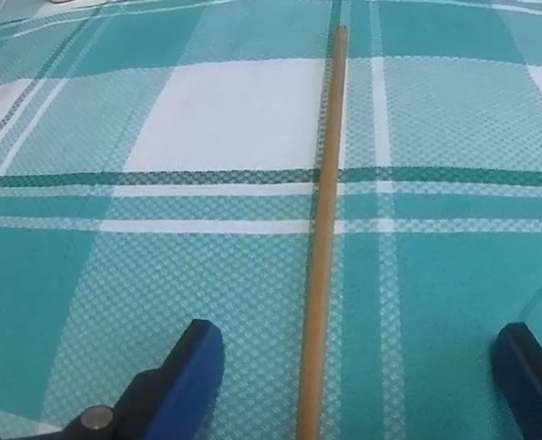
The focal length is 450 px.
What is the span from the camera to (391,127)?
0.556 feet

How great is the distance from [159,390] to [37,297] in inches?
3.19

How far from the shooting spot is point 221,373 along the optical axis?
0.378ft

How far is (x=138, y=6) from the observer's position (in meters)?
0.27

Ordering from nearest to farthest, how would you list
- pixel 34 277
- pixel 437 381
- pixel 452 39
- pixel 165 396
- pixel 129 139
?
pixel 165 396, pixel 437 381, pixel 34 277, pixel 129 139, pixel 452 39

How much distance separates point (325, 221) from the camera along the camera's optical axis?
144mm

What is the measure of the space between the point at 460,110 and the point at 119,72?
170 millimetres

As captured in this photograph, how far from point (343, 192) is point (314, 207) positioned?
0.01 metres

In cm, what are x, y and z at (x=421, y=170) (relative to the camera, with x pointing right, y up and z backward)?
(5.3, 1.8, -15.3)

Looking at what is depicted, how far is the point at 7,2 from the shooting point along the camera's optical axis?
1.118ft

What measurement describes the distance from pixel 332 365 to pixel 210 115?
117 millimetres

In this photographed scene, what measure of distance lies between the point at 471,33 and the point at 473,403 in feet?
0.63

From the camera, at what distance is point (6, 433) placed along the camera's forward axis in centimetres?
11.0

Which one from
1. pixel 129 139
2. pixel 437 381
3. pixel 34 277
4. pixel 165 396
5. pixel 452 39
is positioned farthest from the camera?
pixel 452 39

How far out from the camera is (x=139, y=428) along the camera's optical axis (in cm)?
7.4

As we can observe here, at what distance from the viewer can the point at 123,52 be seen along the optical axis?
0.23 meters

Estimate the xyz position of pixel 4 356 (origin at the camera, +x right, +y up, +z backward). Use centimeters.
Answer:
(-9.1, -4.5, -12.7)

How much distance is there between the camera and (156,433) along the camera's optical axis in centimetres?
7.6

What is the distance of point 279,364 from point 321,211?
0.05 metres

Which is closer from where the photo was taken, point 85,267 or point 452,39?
point 85,267

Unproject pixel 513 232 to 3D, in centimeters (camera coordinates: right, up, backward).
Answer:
(7.8, -0.5, -13.2)

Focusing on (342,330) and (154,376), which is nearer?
(154,376)

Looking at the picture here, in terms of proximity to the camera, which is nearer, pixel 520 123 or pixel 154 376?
pixel 154 376
